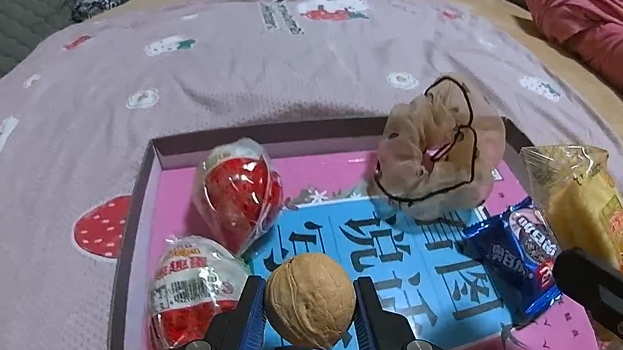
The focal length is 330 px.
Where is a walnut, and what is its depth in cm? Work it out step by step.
Pixel: (310, 300)
Edges: (278, 266), (344, 337)
Size in the image = √((344 − 278)² + (337 − 266)²) = 97 px
True size ≈ 3.3 cm
Depth = focal length × true size ÷ size in the image = 330 × 3.3 ÷ 97 = 11.2 cm
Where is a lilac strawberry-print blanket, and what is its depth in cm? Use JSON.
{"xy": [263, 63], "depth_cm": 34.6}
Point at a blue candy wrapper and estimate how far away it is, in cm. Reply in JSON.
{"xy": [519, 251], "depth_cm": 17.1}
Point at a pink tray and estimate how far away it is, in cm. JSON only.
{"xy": [140, 208], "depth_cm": 19.0}
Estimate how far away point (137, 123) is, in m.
0.271
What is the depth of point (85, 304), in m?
0.161
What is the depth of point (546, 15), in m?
0.574
